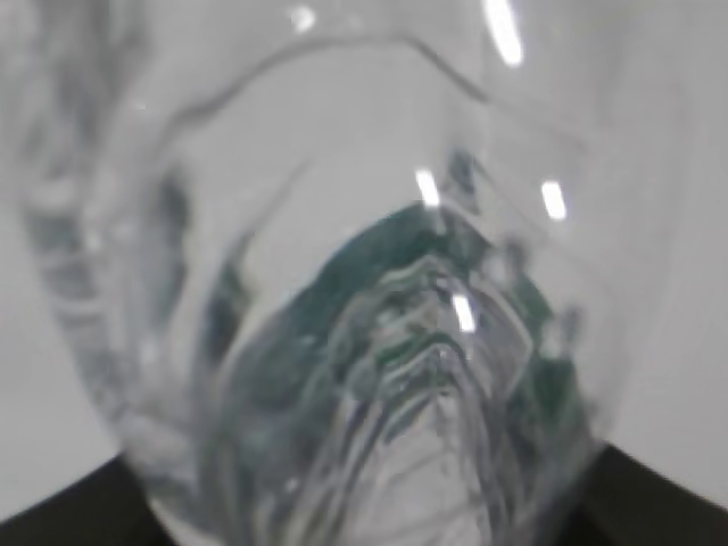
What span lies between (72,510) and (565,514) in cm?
6.0

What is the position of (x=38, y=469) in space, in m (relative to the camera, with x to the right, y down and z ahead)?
(-0.178, 0.118, 0.306)

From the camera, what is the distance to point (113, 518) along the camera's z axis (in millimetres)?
64

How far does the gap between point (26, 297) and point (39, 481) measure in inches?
4.16

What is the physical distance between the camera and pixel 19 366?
28.7 centimetres

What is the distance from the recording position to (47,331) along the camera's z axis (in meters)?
0.296

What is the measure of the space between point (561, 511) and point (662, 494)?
0.012 meters

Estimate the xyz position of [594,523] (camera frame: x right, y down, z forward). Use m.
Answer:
(0.025, 0.030, 0.061)

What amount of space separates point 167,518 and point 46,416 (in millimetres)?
285

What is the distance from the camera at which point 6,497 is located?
0.292 metres

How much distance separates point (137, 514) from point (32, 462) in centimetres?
29.5

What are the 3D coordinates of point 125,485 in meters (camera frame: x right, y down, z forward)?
(-0.031, 0.030, 0.072)

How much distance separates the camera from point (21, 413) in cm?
29.2

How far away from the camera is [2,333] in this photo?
27.7 centimetres

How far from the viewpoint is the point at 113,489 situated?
7.1 centimetres

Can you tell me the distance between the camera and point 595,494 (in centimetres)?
6.9

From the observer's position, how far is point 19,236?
277 mm
